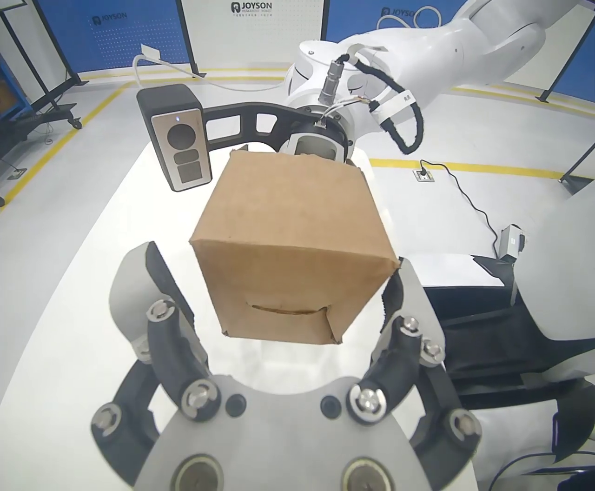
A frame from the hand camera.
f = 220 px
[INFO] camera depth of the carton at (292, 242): 90 mm
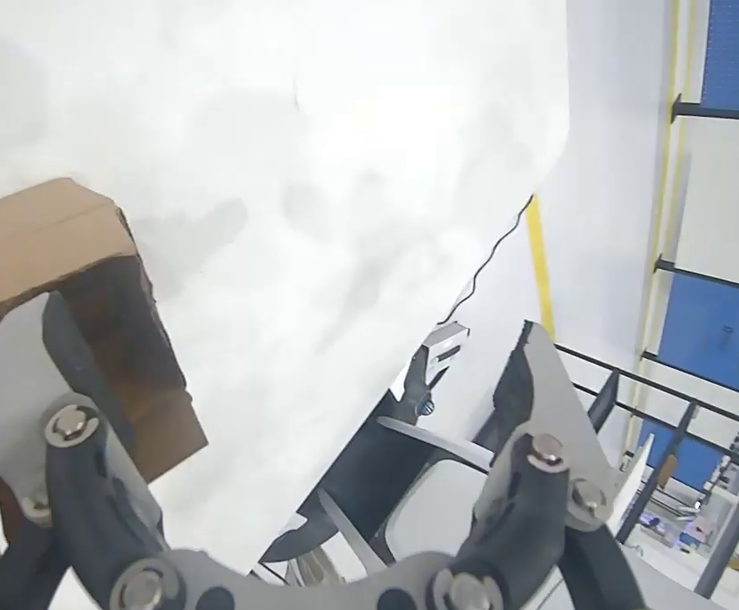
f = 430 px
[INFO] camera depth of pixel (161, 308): 235 mm
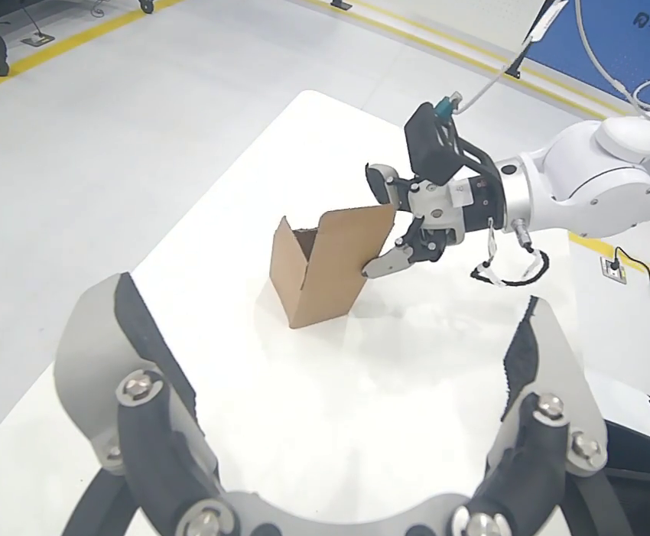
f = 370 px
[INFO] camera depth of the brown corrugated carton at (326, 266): 360 mm
